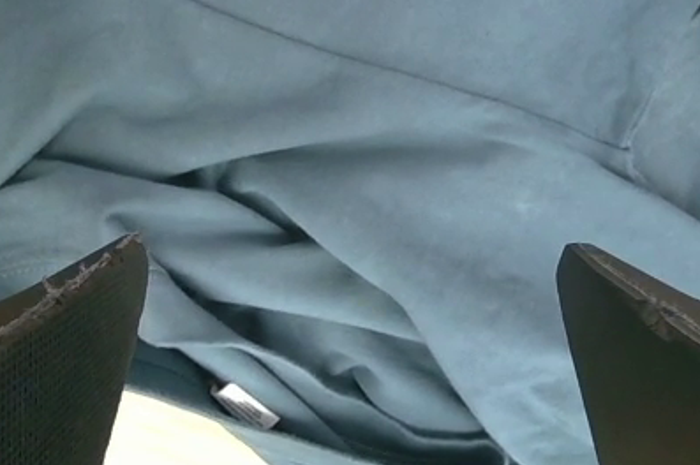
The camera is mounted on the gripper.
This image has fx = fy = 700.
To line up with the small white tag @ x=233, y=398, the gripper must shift left.
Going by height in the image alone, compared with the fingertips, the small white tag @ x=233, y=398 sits lower.
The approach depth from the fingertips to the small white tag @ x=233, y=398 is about 19 mm.
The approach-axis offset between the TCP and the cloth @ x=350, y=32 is 122 mm.
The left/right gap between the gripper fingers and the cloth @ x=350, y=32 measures 4 mm to the left.
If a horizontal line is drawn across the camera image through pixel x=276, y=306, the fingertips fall above it.
